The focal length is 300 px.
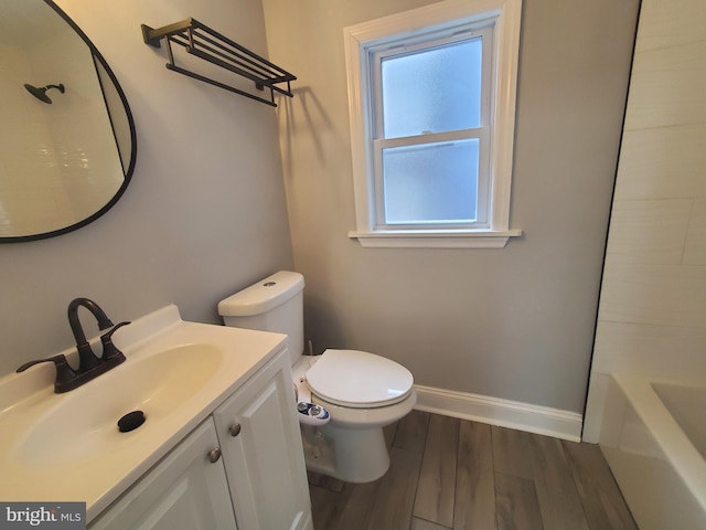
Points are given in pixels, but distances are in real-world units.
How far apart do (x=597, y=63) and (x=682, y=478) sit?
1.39 m

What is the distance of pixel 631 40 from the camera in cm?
105

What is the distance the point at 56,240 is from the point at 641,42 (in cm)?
191

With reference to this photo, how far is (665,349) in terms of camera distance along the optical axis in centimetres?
121

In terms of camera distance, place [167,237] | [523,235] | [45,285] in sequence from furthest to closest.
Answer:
[523,235]
[167,237]
[45,285]

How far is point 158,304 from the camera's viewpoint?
1.01 m

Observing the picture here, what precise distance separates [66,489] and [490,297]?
1.48 m

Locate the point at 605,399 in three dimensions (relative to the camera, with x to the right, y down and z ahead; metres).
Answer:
(1.14, 0.61, 1.34)

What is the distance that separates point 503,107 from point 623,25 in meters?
0.43

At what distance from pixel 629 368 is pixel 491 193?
954mm

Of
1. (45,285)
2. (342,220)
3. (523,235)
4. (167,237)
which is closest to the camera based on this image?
(45,285)

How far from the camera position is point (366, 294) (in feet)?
5.40

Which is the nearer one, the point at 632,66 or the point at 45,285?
the point at 45,285

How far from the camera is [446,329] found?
1.55m

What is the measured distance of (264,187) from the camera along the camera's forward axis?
4.84 feet

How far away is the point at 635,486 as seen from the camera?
110cm

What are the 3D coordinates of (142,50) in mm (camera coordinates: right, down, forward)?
(-672, -686, 946)

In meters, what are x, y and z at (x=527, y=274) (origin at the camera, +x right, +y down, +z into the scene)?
(0.79, 0.04, 1.34)

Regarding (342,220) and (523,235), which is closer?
(523,235)

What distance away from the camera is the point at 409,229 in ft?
5.03

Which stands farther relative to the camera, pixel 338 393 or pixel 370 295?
pixel 370 295

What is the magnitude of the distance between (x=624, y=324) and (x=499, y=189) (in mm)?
768

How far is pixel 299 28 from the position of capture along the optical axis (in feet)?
4.60
